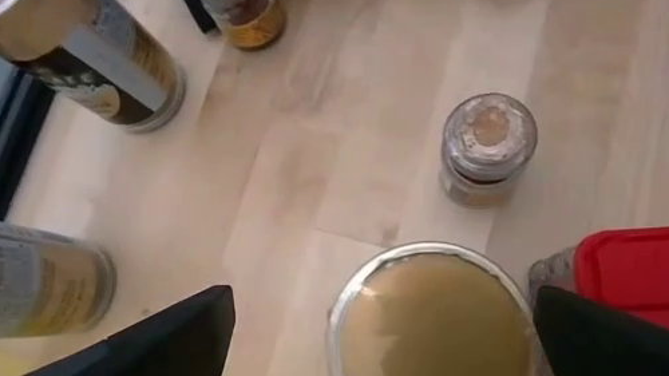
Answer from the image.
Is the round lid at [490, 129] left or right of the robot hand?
right
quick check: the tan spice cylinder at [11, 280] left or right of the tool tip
left
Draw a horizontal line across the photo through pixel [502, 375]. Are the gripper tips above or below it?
above
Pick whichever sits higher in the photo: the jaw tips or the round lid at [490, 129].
the round lid at [490, 129]
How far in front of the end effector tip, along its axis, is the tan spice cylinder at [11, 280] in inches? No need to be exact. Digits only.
3
